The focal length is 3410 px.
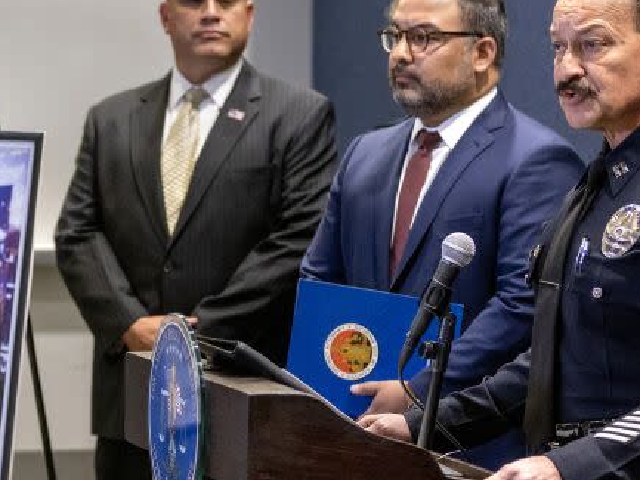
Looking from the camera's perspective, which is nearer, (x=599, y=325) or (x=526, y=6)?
(x=599, y=325)

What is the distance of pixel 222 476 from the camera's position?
4563 mm

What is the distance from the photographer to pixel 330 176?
8265 mm

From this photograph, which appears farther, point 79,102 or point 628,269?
point 79,102

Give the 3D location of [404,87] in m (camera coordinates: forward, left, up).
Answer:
(6.51, -0.16, 0.29)

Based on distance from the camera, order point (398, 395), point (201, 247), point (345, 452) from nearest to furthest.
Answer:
1. point (345, 452)
2. point (398, 395)
3. point (201, 247)

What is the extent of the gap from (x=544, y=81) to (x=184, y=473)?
14.5 ft

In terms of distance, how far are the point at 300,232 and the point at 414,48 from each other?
1.62 meters

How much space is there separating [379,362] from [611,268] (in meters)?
1.29

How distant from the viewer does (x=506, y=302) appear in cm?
623

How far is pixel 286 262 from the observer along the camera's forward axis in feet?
26.1

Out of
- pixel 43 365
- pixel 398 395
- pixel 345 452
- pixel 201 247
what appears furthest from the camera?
pixel 43 365

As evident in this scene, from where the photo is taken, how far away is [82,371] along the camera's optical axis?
11497 mm

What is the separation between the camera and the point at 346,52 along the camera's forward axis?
11.0m

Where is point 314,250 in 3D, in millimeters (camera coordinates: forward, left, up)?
(7026, 12, -21)

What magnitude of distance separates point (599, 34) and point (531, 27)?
4.43 meters

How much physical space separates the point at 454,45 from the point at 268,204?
1.74 m

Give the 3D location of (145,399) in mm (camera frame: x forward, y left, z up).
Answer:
(5341, 273, -250)

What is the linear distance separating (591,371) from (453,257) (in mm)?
254

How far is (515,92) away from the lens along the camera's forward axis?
926 centimetres

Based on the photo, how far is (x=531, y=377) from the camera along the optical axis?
4.95m

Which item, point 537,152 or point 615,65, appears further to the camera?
point 537,152

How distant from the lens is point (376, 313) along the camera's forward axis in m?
5.88
